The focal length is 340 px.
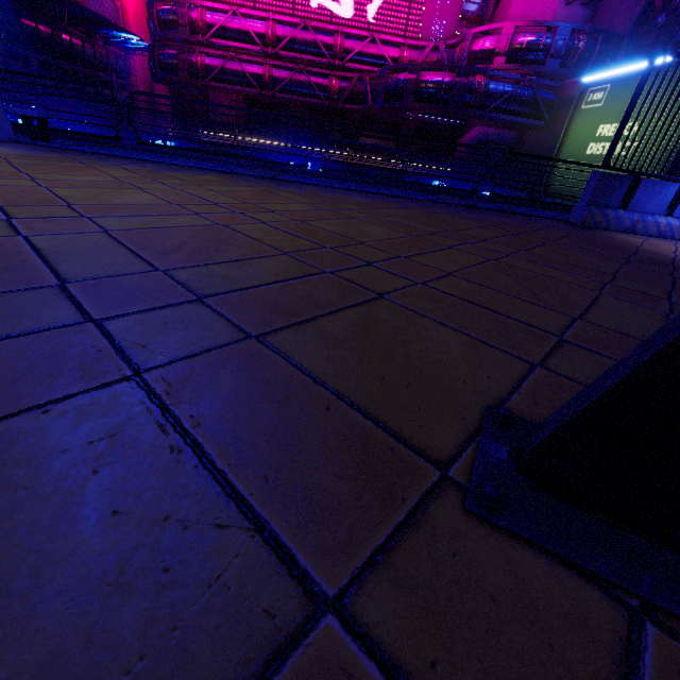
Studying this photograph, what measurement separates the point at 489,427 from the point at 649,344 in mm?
487

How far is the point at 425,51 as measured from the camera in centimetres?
2500

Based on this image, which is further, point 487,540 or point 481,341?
point 481,341

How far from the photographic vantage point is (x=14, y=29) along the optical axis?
2141 centimetres

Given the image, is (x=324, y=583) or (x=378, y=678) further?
(x=324, y=583)

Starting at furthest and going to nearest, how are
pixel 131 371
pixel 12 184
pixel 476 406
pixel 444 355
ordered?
pixel 12 184, pixel 444 355, pixel 476 406, pixel 131 371

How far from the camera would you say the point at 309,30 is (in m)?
25.0

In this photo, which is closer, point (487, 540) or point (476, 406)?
point (487, 540)

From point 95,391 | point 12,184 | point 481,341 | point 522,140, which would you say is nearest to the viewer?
point 95,391

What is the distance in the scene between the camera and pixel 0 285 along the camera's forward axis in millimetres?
1494

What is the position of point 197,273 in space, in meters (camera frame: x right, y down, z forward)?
(-0.81, -0.37, 1.92)

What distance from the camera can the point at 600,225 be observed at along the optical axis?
6.78 m

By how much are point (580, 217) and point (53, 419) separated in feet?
27.8

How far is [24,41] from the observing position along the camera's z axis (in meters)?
22.5

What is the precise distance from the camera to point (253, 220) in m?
3.29

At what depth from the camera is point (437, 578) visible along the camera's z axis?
0.68 meters

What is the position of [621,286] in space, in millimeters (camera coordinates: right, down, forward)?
(2468, -471, 2986)

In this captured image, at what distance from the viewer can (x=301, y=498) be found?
796 mm

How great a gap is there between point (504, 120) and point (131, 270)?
27.4 meters

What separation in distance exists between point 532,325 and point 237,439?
68.0 inches

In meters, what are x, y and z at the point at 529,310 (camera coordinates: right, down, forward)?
(1.19, -0.18, 2.12)

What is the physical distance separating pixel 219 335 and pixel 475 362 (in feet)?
3.55

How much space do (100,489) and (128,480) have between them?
5cm
